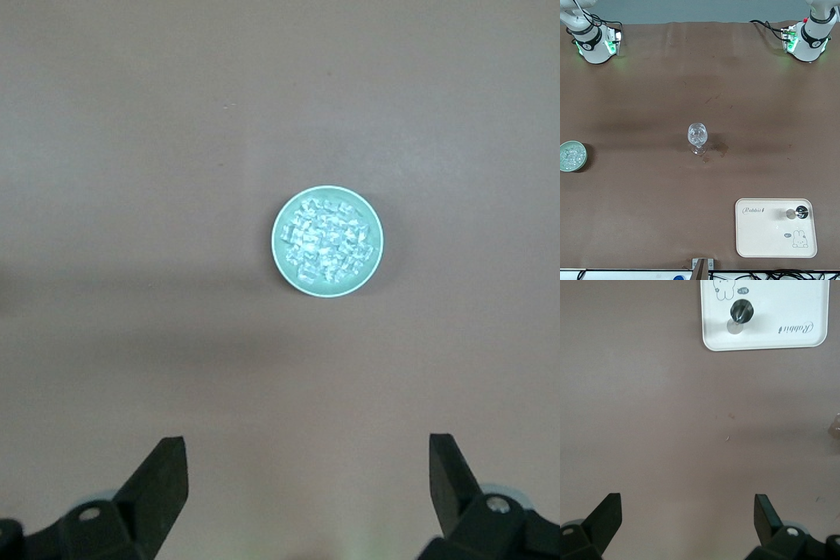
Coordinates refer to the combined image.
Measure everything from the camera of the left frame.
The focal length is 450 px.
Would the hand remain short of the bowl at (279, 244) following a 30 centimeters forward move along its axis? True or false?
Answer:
True.
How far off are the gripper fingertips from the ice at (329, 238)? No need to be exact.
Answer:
43 centimeters.
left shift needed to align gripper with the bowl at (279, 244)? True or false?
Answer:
True.
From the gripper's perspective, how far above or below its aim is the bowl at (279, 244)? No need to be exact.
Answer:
Up: 6 centimeters.
